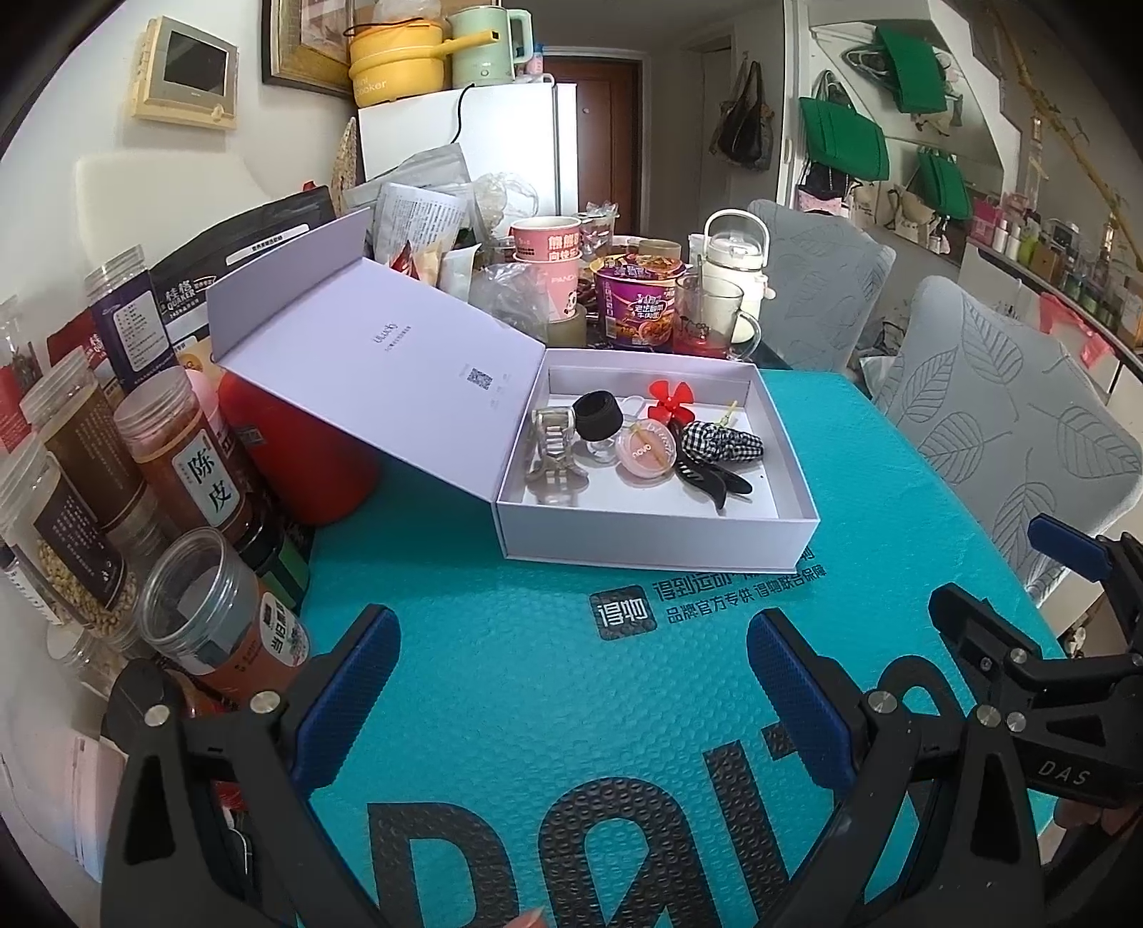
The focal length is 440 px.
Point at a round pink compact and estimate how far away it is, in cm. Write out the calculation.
Pixel: (644, 446)
Edge pixels: (641, 420), (652, 478)
Apparent size = √((652 − 641)² + (478 − 420)²) = 59 px
Real size ≈ 5.3 cm
Depth = focal length × real size / apparent size = 440 × 5.3 / 59 = 39.5 cm
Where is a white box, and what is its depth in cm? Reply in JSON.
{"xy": [343, 336], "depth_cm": 29.3}
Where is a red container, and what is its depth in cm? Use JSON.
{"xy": [319, 468], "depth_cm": 30.9}
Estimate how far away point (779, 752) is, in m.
0.203
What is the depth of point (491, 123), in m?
0.734
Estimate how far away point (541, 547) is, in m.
0.307
